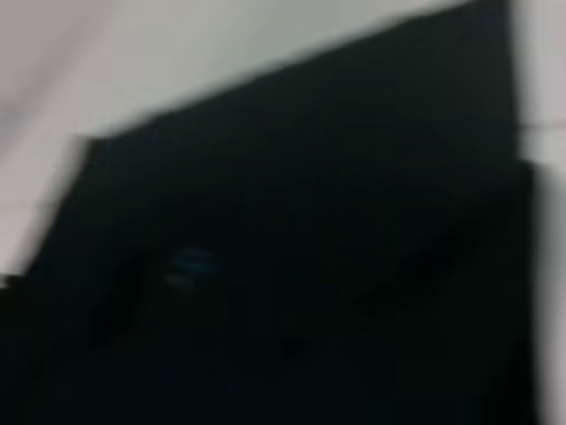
What's the depth to the point at (43, 128)? 37.3 in.
What's the depth of the point at (105, 56) in this frame? 40.8 in.
What depth does the camera see the point at (248, 55) at? 28.2 in.
depth of the point at (69, 54) 38.5 in.
How far does the camera sit from the point at (254, 24)? 30.3 in.
Check whether the distance from the camera to the point at (313, 19) exceeds 16 in. Yes.
what is distance of the point at (195, 82) to the camera 29.5 in.
